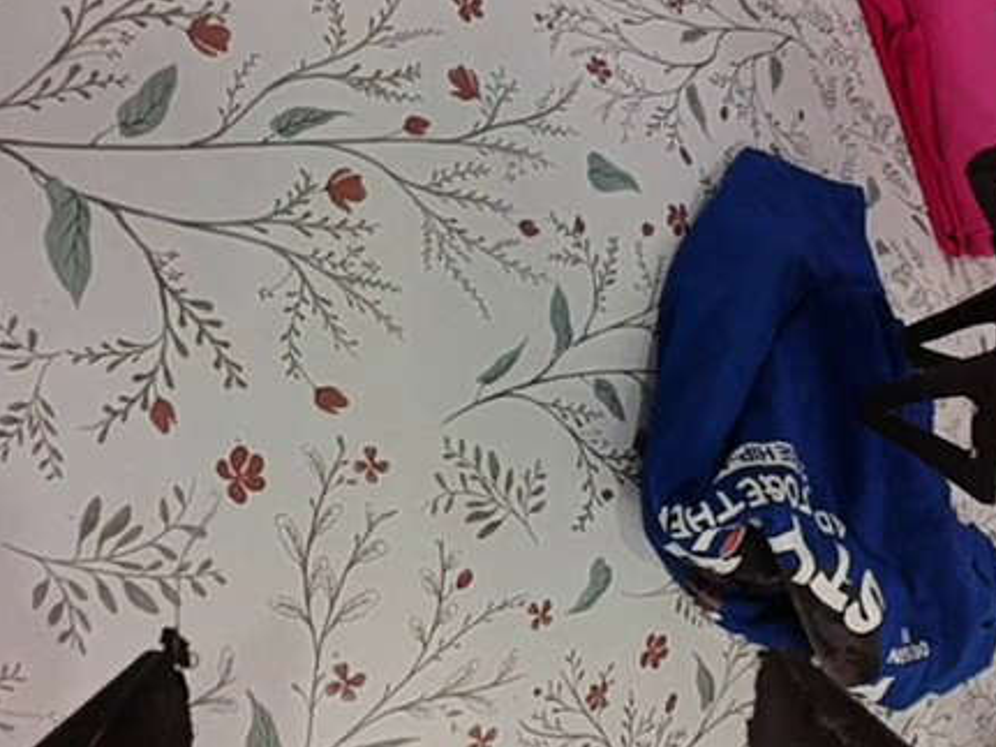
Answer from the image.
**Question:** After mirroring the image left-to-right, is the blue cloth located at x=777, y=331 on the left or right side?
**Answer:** Left

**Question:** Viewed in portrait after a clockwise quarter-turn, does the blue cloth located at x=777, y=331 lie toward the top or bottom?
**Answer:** Bottom

